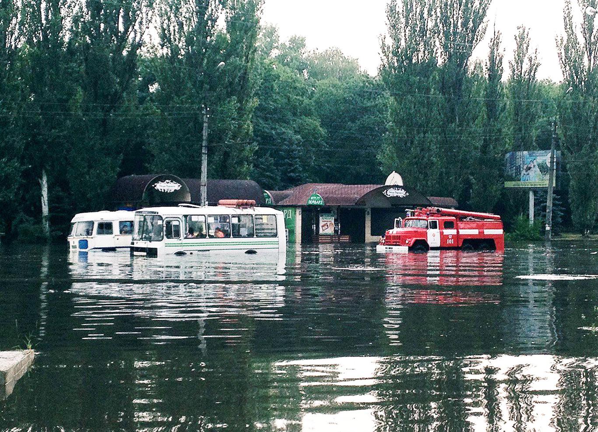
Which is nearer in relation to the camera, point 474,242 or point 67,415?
point 67,415

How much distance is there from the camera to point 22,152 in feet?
182

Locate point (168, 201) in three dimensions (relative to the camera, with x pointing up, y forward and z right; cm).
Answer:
(90, 5966, -800)

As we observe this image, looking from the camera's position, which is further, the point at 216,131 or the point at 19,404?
the point at 216,131

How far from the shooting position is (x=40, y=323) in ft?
50.6

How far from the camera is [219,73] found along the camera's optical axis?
6006 centimetres

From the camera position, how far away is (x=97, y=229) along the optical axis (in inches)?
1842

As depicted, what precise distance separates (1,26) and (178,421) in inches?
1975

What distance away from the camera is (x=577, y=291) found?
2258 centimetres

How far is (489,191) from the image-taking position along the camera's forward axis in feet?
235

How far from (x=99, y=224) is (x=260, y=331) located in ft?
112

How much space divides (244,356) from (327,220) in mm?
57109

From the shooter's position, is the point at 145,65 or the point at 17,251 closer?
the point at 17,251

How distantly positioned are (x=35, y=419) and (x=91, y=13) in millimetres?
51911

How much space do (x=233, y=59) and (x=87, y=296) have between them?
4141cm

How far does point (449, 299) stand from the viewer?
19938mm

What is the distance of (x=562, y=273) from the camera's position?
3064 cm

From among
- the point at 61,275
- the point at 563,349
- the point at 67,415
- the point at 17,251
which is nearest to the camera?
the point at 67,415

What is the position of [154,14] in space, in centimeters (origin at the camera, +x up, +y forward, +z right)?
(1236, 5975, -887)

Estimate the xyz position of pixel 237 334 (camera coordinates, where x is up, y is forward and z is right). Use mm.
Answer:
(-1677, 13859, -881)

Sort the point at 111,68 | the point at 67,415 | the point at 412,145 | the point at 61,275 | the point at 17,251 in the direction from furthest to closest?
1. the point at 412,145
2. the point at 111,68
3. the point at 17,251
4. the point at 61,275
5. the point at 67,415

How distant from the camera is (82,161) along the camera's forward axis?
56938 millimetres

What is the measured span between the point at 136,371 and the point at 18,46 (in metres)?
48.2
